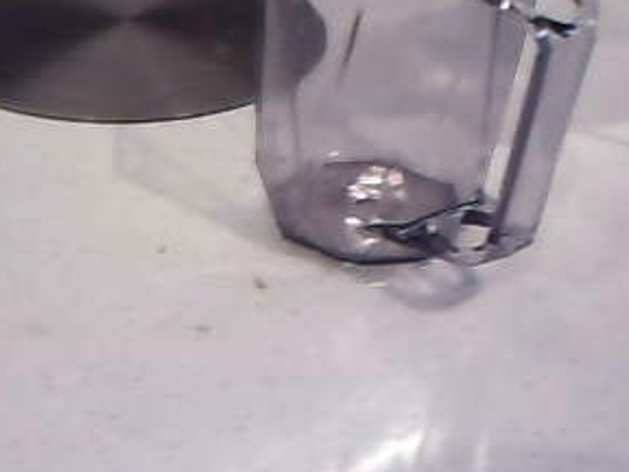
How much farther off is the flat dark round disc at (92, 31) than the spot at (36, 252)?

About 4.6 in.

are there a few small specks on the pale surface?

yes, a few small specks

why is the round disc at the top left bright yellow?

it isn't yellow, it's dark grey

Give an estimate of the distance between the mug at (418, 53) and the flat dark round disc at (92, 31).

Estimated: 7.9 in.

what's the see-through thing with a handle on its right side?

a clear mug or pitcher

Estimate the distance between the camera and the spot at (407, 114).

Its depth is about 10.2 in.

